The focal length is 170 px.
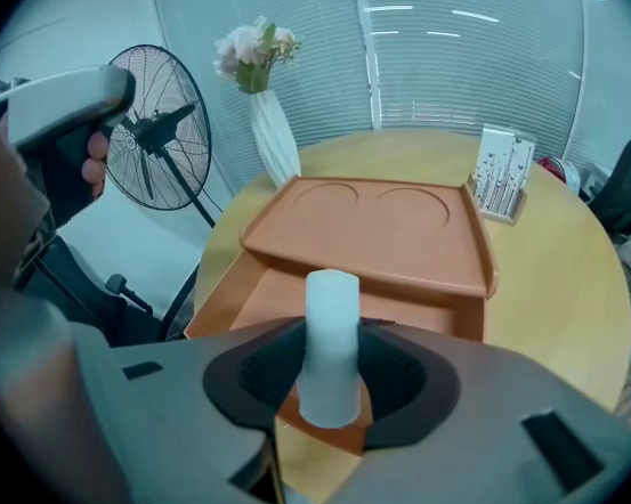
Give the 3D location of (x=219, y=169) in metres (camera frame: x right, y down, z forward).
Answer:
(-0.730, -0.600, 1.120)

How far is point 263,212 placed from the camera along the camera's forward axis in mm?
209

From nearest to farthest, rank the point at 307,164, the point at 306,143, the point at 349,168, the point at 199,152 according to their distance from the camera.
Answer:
the point at 349,168, the point at 307,164, the point at 199,152, the point at 306,143

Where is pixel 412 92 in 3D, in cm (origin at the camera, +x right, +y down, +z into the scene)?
(38.9, -64.6, 46.3)

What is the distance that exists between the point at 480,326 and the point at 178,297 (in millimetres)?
1635

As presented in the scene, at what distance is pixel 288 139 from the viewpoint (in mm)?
278

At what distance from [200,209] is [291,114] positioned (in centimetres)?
73.3

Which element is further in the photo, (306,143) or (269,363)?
(306,143)

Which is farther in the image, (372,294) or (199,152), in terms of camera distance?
(199,152)

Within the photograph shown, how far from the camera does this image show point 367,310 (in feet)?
0.567

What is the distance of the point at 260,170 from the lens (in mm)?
1023

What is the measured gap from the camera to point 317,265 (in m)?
0.156

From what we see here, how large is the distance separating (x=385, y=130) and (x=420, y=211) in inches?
27.10

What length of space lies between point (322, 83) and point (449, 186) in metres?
0.761

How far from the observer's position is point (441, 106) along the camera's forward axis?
45.9 cm

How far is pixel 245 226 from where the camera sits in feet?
0.631

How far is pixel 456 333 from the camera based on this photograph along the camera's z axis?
0.128 meters

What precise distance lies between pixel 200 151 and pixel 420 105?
0.950 metres

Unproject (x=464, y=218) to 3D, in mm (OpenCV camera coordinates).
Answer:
(151, -31, 135)

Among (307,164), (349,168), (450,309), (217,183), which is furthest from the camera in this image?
(217,183)

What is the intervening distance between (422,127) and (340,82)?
0.414 meters

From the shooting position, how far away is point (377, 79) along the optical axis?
0.466m
